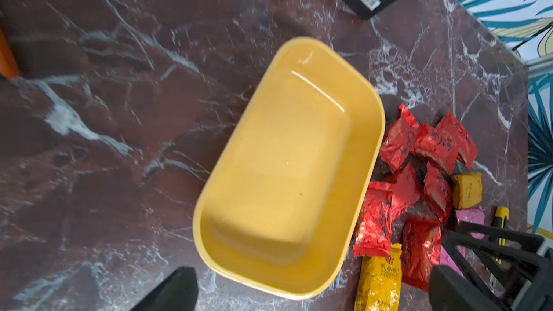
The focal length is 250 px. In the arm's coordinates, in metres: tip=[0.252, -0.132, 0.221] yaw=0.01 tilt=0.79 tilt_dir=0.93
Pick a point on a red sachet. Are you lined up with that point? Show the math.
Red sachet: at (421, 246)
Where the gripper would land if lowered straight down: (213, 209)
Gap right in the picture ≈ 0.289 m
Gap up in the picture ≈ -0.068 m
Picture right, in the arm's axes = (cos(yaw), sin(yaw)) = (cos(0.01), sin(0.01)) = (1.000, 0.010)
Picture up, in the arm's axes = (-sin(yaw), cos(yaw)) = (-0.010, 1.000)
Move = gap right × picture right + gap up × picture up = 0.289 × (1.000, 0.010) + (-0.068) × (-0.010, 1.000) = (0.290, -0.065) m
New position = tip + move = (0.252, -0.132) + (0.290, -0.065) = (0.542, -0.197) m
Distance to move = √(0.290² + (-0.065)²) = 0.297 m
Lined up (within 0.02 m)? 0.297 ≥ 0.02, so no
